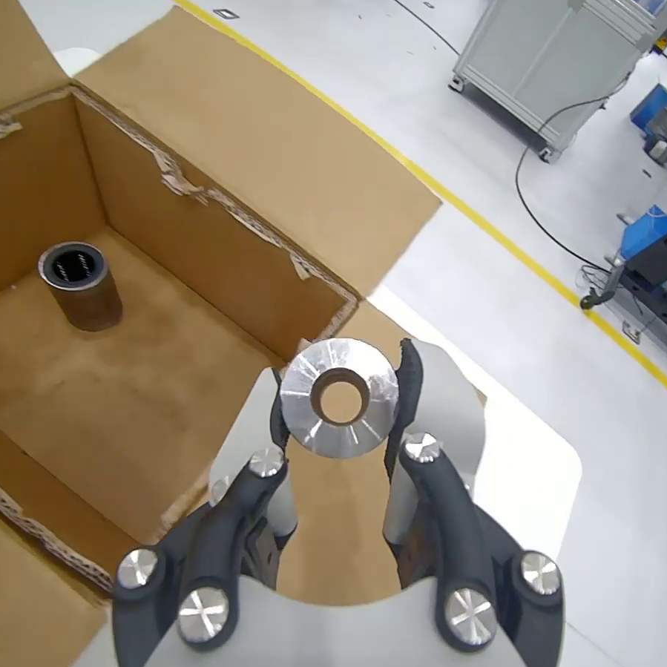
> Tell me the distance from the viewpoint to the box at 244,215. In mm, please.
Around 269 mm.
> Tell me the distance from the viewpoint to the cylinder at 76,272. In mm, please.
Around 311 mm.
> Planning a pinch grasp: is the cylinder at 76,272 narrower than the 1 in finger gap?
No
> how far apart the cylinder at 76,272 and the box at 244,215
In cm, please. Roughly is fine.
I get 17 cm.
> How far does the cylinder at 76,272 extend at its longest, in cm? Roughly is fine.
Roughly 8 cm at its longest.
